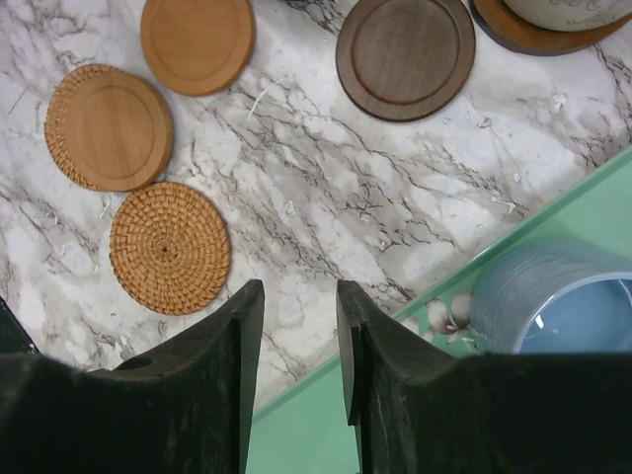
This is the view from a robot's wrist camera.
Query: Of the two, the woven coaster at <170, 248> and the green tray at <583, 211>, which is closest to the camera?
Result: the green tray
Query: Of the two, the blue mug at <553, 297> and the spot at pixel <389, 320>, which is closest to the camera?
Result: the spot at pixel <389, 320>
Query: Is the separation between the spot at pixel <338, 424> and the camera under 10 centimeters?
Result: no
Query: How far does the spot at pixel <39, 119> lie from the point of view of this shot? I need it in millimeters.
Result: roughly 325 millimeters
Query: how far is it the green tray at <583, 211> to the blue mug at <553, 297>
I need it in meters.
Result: roughly 0.103 meters
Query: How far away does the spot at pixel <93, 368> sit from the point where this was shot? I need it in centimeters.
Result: roughly 34.5 centimeters
